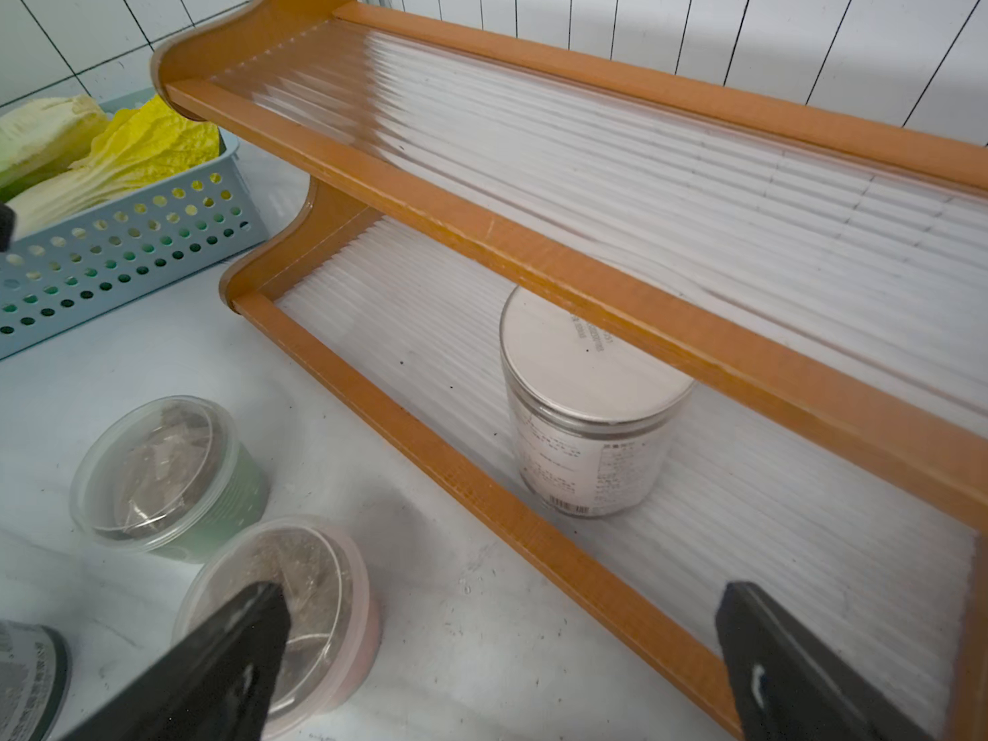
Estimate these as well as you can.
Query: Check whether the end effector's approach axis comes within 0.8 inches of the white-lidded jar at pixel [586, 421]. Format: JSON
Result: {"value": false}
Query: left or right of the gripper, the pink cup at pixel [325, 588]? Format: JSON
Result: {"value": "left"}
